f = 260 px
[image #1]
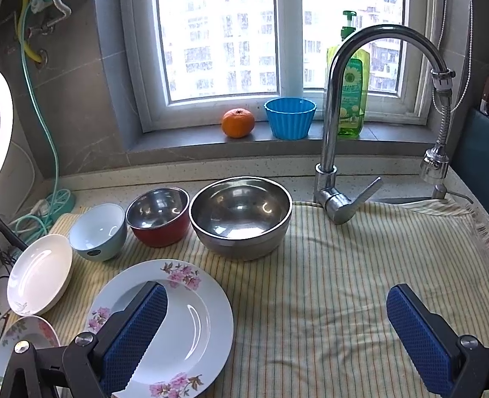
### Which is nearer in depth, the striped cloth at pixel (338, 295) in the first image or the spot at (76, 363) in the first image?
Looks like the spot at (76, 363) in the first image.

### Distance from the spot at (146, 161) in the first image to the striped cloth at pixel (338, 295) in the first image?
Straight line: 51.4 cm.

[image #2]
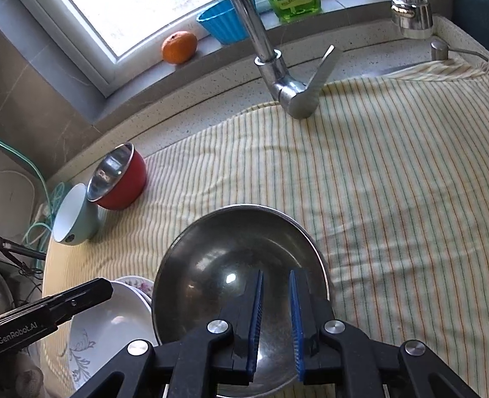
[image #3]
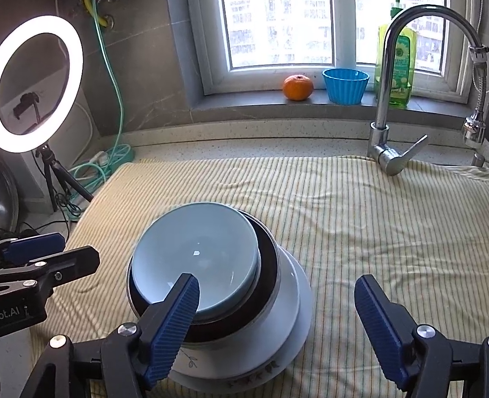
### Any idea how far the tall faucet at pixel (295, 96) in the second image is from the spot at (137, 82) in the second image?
Around 42.5 cm, point to point.

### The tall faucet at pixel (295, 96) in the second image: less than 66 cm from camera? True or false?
true

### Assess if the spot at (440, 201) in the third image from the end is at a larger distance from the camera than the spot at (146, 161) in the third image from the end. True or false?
false

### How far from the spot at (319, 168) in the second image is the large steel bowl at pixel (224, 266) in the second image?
I get 15.0 cm.

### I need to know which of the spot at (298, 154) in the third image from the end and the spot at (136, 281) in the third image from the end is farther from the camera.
the spot at (298, 154) in the third image from the end

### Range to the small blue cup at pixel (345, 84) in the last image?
The depth is 51.2 cm.

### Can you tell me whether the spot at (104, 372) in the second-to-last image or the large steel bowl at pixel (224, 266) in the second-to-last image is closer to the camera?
The spot at (104, 372) in the second-to-last image sits closer.

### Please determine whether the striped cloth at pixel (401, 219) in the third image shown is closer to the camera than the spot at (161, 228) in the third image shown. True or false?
false

